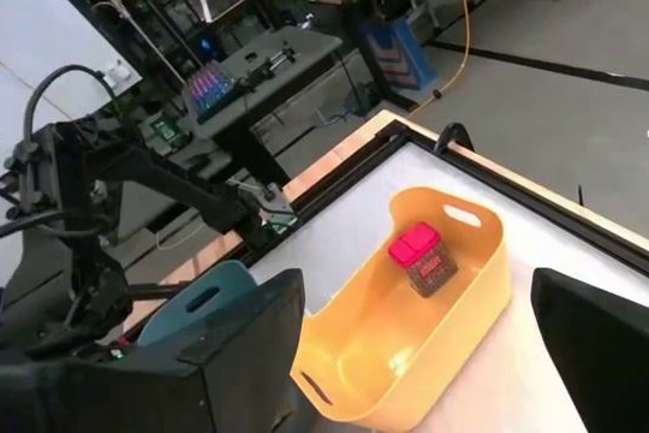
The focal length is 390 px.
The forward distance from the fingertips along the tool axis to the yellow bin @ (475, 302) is 10.0 inches.
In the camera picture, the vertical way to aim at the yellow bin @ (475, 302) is down.
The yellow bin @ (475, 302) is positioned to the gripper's right.
